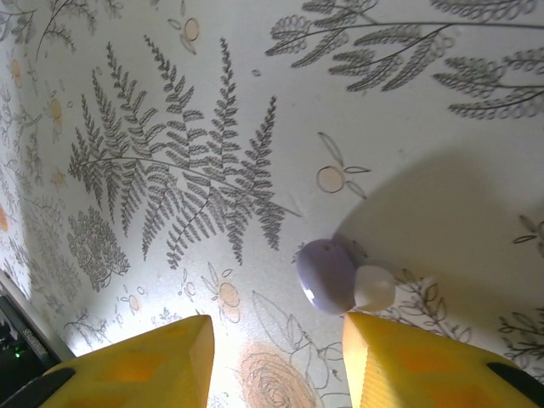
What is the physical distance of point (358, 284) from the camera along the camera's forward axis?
93 millimetres

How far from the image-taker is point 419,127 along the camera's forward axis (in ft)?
0.259

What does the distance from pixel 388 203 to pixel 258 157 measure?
4.5cm

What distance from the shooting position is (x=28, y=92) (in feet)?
0.700

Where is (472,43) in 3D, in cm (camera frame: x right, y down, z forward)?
(4.2, -3.4, 6.9)

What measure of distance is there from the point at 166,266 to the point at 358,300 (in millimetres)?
99

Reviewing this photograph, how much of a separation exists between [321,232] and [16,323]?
1.219ft

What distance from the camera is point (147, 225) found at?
160 millimetres

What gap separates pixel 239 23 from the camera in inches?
4.08

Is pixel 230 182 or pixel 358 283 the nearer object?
pixel 358 283

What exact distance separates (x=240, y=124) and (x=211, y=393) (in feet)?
0.418

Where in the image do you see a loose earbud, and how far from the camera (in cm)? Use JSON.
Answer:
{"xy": [327, 274], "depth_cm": 9.5}

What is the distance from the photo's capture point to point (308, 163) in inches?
3.91

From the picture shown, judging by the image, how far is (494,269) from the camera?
76 mm

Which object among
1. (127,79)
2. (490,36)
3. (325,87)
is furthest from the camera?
(127,79)

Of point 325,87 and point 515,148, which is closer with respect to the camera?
point 515,148

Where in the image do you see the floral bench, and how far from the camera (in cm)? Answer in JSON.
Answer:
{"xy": [127, 127], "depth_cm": 15.3}

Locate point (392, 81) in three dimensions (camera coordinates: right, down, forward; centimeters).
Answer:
(2.9, -3.0, 8.0)

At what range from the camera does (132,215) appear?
6.56 inches
